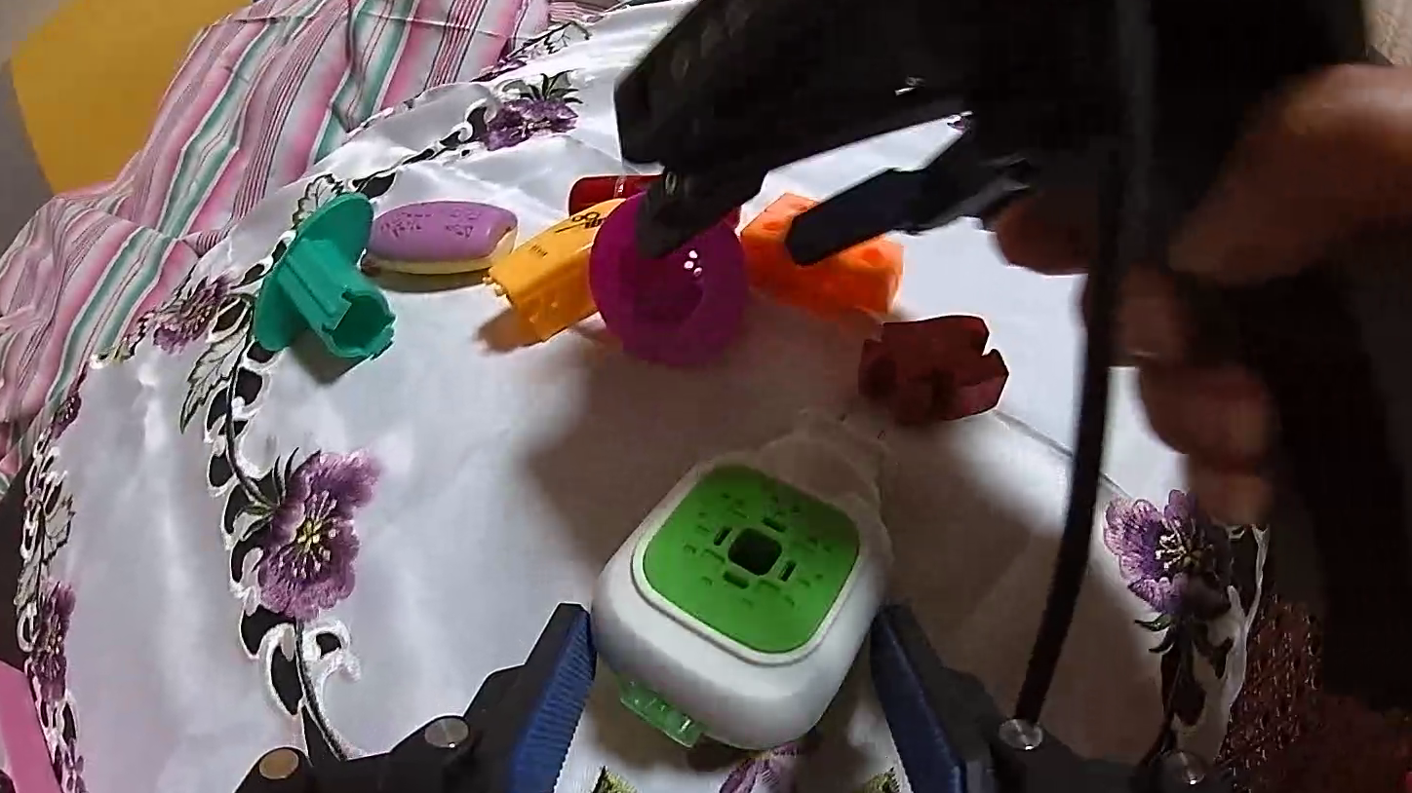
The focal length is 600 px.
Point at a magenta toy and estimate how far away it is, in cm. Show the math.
Position in the image: (677, 310)
Opposite edges: (589, 267), (743, 308)
Apparent size = sqrt((743 - 589)^2 + (308 - 267)^2) = 159 px
Real size: about 5.1 cm
Depth = focal length * real size / apparent size = 600 * 5.1 / 159 = 19.2 cm
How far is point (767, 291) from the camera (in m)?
0.22
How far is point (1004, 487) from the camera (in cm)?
16.5
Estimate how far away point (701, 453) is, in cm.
17.6
